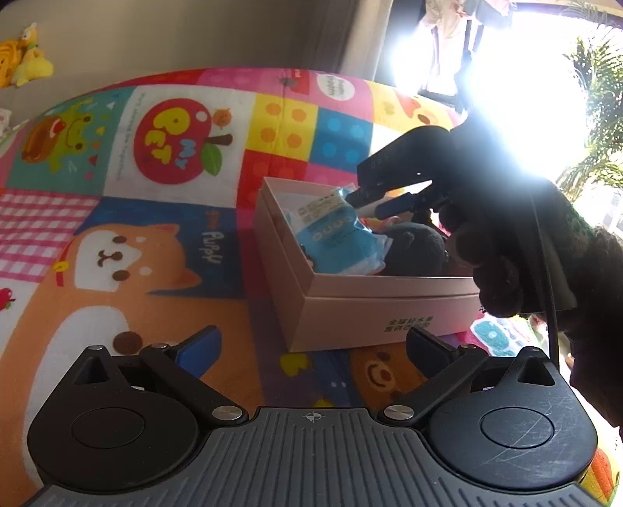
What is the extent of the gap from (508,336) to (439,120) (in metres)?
0.445

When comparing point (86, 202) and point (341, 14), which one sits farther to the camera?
point (341, 14)

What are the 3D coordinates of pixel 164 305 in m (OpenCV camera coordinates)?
(-0.118, 0.038, 0.209)

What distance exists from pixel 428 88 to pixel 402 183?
3.190 meters

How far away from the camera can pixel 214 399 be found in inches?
2.64

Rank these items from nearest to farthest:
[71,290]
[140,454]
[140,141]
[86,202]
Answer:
[140,454] → [71,290] → [86,202] → [140,141]

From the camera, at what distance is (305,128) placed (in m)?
0.420

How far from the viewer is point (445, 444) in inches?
1.84

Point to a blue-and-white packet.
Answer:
(335,230)

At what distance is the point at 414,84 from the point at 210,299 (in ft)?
11.019

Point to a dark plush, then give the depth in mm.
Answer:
[417,250], 267 mm

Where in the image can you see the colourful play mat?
(156,234)

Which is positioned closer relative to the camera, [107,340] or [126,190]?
[107,340]

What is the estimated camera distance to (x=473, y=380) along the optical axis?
79mm

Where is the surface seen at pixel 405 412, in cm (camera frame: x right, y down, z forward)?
(2.3, 3.8, 6.2)

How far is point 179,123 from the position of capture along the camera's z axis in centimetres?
35.6

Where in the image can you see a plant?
(600,98)

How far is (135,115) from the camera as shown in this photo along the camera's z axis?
331mm

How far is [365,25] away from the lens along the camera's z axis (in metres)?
0.553

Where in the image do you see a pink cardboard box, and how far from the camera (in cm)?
(351, 312), 19.4 cm

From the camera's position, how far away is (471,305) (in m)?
0.251

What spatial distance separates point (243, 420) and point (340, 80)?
21.60 inches
